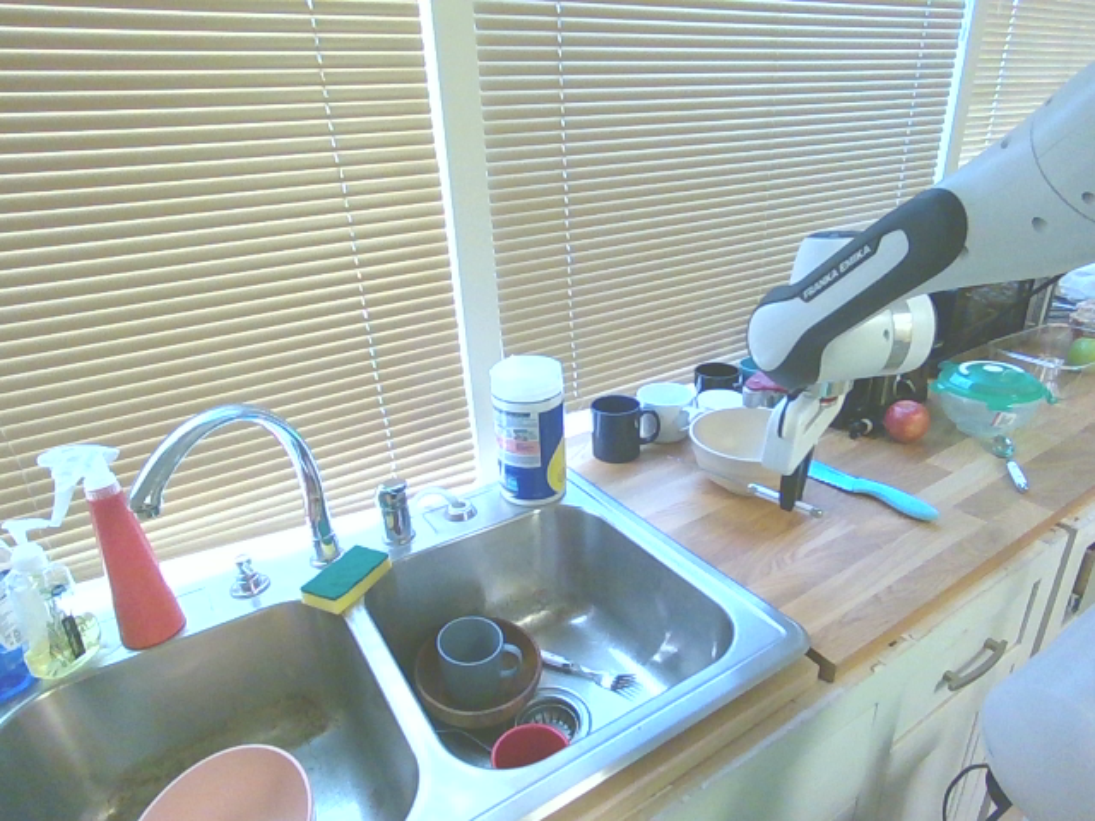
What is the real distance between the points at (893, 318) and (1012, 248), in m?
0.177
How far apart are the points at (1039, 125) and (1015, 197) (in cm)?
4.4
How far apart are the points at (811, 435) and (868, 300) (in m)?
0.291
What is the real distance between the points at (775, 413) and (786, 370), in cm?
12.3
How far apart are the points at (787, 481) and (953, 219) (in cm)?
44.0
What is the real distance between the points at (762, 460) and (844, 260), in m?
0.280
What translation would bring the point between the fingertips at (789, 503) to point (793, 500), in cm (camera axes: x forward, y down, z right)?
-1.9, -0.7, -0.3
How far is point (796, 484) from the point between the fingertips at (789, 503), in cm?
4.6
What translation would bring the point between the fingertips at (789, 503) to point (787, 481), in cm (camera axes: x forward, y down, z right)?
-3.1, -3.2, -1.3
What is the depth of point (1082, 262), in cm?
46.1
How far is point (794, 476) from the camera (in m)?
0.841
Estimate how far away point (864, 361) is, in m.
0.640
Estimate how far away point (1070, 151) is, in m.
0.407
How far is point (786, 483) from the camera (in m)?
0.855
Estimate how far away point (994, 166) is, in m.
0.457
